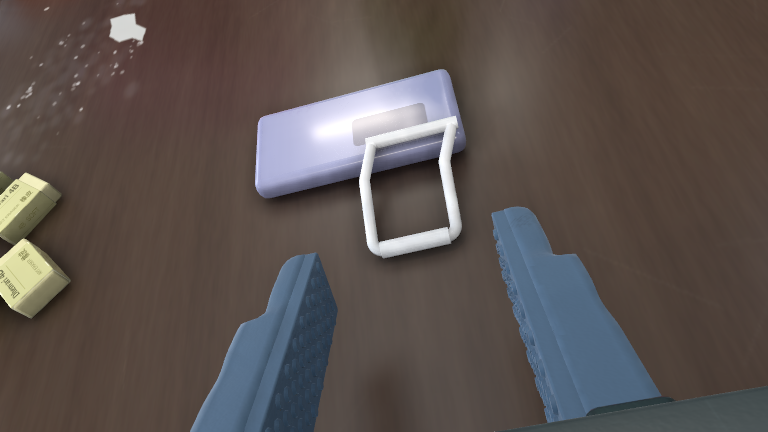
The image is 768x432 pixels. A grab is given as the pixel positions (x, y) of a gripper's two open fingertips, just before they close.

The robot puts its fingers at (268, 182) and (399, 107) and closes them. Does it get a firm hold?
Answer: No

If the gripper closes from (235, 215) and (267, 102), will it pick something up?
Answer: No

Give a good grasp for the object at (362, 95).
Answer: [[323, 206], [344, 90]]

